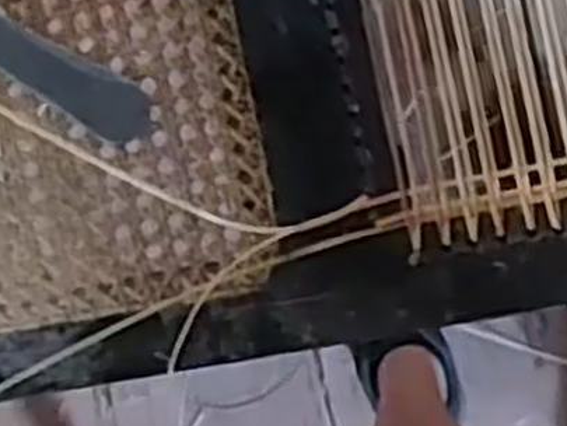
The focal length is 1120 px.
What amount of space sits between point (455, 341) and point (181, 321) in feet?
2.550

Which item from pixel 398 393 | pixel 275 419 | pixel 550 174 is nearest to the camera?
pixel 550 174

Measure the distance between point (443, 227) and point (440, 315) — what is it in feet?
0.130

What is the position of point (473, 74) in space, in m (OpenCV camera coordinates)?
(0.084, -0.061, 0.495)

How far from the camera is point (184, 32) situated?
0.519m

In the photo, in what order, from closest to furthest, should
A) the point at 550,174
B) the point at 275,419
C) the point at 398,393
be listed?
the point at 550,174 < the point at 398,393 < the point at 275,419

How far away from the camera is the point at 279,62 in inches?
20.26

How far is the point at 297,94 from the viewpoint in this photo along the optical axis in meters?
0.514

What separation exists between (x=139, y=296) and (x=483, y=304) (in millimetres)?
157

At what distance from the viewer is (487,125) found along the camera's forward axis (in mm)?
494

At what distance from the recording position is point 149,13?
0.523 meters

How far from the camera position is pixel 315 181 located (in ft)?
1.687

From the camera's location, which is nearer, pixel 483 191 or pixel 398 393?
pixel 483 191

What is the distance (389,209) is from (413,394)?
2.032ft

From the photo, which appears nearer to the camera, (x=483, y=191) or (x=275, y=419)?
(x=483, y=191)

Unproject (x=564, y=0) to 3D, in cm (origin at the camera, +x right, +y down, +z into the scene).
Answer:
(12.0, -9.1, 47.5)

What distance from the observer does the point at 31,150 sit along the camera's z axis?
1.715 feet

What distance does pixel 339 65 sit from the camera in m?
0.511

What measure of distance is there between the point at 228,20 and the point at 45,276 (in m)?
0.147

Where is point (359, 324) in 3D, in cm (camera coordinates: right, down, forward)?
(3.5, 5.1, 51.8)

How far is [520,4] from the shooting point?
1.592 ft

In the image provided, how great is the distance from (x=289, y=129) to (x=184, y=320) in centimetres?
9.9

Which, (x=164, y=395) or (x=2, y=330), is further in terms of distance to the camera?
(x=164, y=395)
